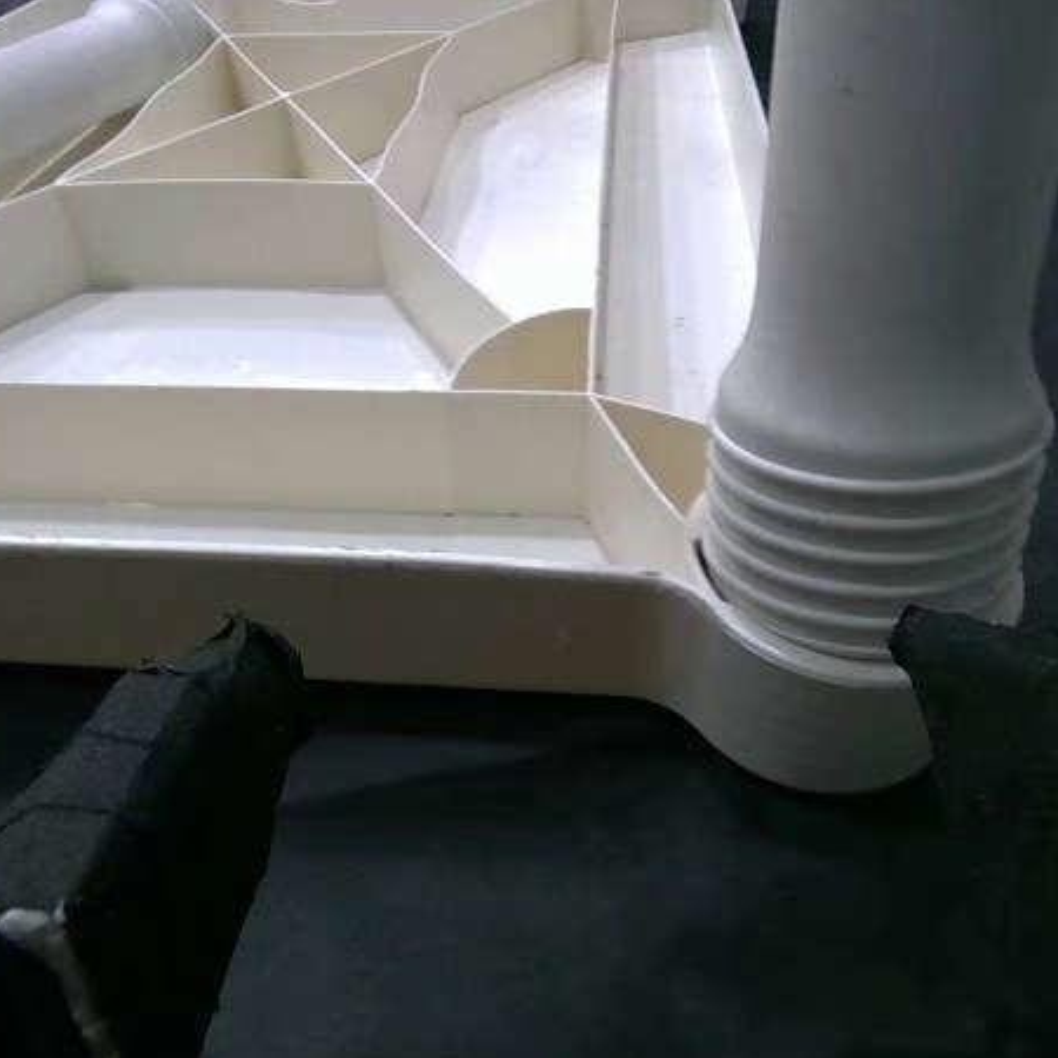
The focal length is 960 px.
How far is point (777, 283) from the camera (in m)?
0.12
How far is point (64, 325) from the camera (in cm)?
26.5
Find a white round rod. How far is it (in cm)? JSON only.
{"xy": [880, 422], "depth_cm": 11.5}
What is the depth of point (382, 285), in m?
0.27
